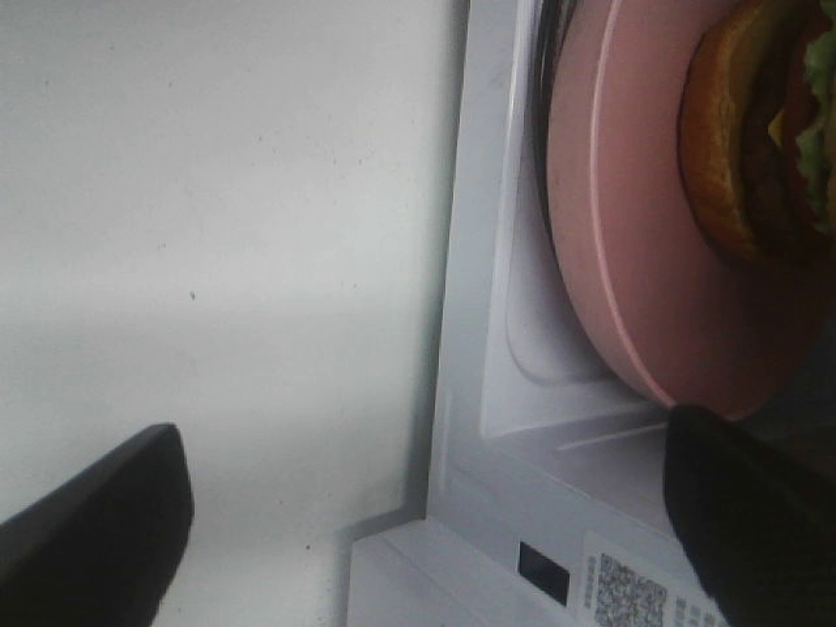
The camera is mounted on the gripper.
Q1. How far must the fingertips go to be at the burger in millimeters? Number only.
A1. 186

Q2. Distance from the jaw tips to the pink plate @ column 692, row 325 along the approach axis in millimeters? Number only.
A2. 150

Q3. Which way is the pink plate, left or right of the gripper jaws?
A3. right

